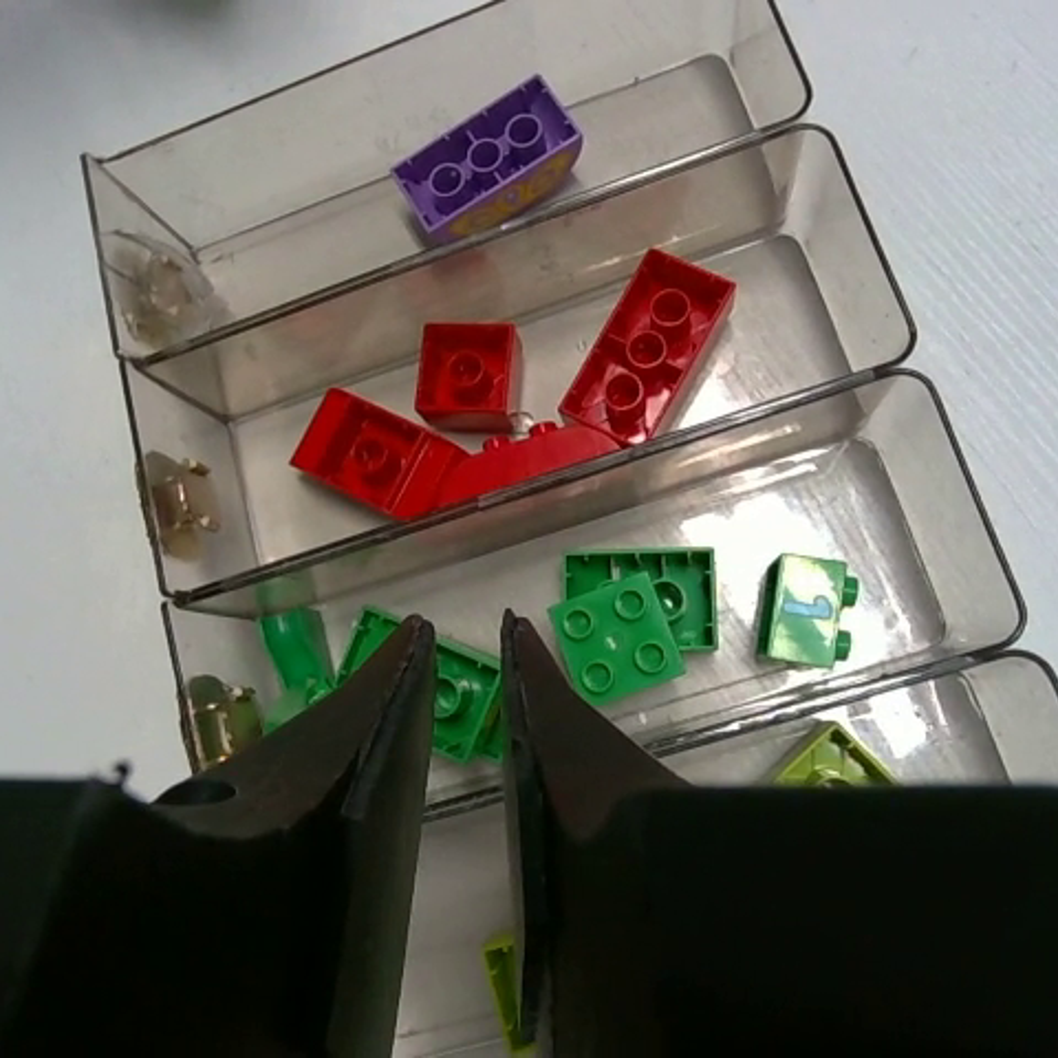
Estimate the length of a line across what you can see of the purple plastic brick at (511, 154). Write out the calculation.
Real size ≈ 6.4 cm
Edge pixels: (417, 217), (568, 117)
Size in the image = √((568 - 417)² + (217 - 117)²) = 181 px
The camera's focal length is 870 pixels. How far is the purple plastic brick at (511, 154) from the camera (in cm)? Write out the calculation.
Depth = focal length · real size / size in the image = 870 · 6.4 / 181 = 30.8 cm
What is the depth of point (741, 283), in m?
0.304
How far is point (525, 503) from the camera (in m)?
0.256
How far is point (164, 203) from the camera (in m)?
0.320
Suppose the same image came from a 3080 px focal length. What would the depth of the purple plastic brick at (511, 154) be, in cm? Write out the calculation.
Depth = focal length · real size / size in the image = 3080 · 6.4 / 181 = 108.9 cm
